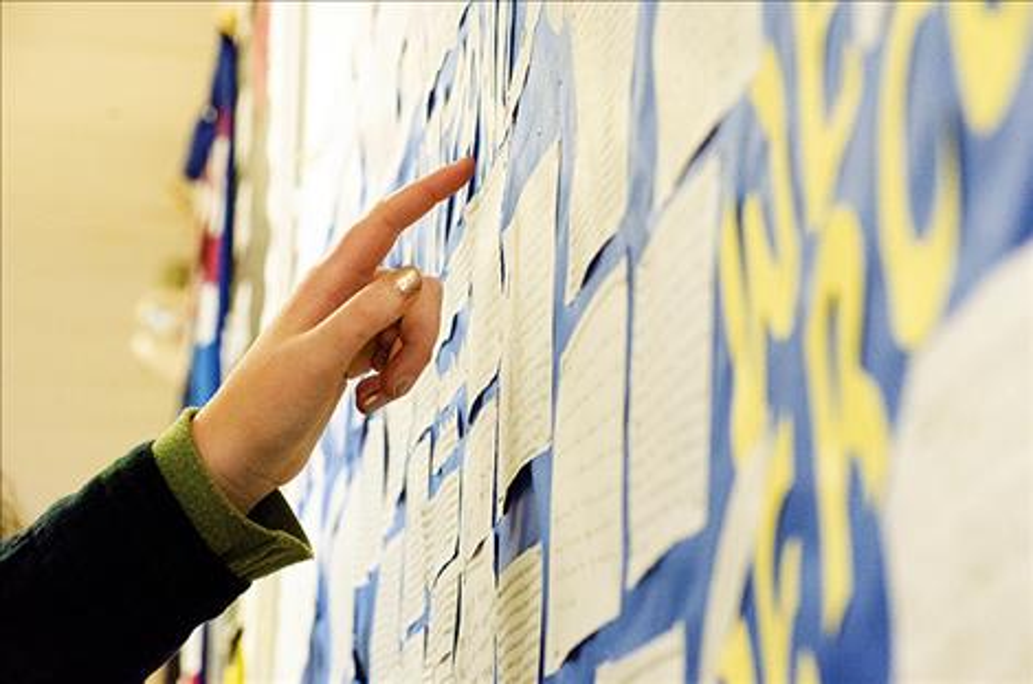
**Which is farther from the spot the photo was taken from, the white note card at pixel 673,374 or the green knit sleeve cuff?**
I think the green knit sleeve cuff.

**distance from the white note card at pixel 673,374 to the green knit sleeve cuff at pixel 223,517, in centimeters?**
About 42.7 centimeters apart.

